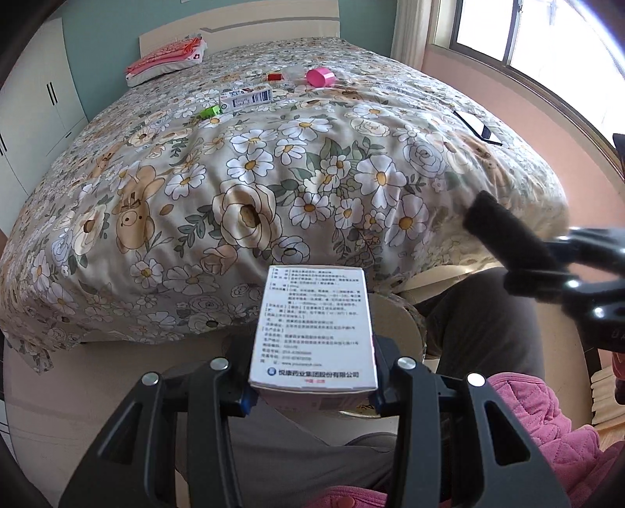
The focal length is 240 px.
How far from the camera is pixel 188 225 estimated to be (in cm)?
26.3

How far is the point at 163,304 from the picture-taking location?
32.1 cm

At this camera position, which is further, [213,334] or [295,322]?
[213,334]

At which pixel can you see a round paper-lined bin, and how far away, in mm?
[406, 335], 451 mm

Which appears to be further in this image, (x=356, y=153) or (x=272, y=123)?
(x=272, y=123)

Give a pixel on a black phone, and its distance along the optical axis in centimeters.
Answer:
[478, 127], 44.4 centimeters

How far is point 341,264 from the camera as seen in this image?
0.343 meters

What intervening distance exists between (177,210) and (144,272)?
0.317 ft

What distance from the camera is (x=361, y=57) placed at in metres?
0.869

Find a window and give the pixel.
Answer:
[538, 35]

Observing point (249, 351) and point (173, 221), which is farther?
point (173, 221)

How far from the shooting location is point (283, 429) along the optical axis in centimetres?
23.5

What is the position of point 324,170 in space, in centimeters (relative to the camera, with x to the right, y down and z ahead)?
(1.2, -11.5, 29.4)

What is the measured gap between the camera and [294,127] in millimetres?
327

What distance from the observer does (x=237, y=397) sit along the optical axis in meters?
0.063

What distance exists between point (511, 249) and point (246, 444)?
290 millimetres

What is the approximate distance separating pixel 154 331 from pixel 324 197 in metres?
0.387

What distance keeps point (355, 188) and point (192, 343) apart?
67.4 cm

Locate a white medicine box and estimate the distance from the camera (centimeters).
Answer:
[312, 328], 8.4 centimeters

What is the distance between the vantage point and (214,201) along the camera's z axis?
0.267 m

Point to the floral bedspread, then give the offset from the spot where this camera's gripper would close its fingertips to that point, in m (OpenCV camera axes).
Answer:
(250, 187), offset (-0.080, -0.123, 0.146)

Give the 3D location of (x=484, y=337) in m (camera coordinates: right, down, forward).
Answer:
(0.251, 0.114, 0.276)

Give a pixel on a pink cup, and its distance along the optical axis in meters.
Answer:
(320, 76), 0.503 meters
